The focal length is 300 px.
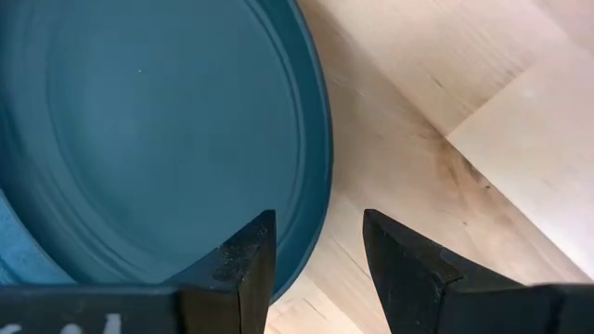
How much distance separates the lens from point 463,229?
124 mm

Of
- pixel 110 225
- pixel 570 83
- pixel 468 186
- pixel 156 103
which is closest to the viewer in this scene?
pixel 570 83

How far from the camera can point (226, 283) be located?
5.7 cm

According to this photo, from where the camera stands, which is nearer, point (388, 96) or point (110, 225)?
point (388, 96)

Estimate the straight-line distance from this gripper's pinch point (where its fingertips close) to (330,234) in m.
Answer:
0.040

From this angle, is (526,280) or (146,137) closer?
(526,280)

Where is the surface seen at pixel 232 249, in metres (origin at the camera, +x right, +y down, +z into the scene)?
(-0.015, 0.019, 0.073)

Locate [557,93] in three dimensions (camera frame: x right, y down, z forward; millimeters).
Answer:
(88, -26, 100)

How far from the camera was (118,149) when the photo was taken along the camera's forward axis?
165 millimetres

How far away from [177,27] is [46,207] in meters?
0.141

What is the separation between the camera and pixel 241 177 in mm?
148

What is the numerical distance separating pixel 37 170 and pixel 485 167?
234 millimetres

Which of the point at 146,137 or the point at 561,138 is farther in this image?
the point at 146,137

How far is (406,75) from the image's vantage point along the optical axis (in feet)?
0.375

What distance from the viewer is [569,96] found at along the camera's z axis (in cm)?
9.9

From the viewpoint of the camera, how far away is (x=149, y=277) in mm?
180

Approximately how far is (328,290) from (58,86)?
180 mm

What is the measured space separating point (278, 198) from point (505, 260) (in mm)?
99

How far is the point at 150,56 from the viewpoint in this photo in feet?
0.464

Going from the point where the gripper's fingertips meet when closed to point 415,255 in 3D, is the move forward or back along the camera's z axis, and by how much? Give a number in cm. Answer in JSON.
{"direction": "back", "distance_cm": 3.9}

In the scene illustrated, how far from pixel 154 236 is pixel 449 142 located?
0.523 feet

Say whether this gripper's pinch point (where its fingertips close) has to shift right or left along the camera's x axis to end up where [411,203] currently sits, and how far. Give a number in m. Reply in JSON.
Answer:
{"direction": "right", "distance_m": 0.039}

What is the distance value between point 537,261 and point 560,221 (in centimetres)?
1.8

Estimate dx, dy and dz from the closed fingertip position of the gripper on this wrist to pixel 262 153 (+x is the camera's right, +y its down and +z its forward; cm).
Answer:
(-2.6, -2.6, 3.1)

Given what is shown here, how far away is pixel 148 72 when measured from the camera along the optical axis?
0.145m

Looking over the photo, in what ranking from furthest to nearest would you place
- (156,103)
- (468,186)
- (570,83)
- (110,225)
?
(110,225)
(156,103)
(468,186)
(570,83)

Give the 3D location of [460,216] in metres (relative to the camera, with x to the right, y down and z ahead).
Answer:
(0.068, 0.019, 0.123)
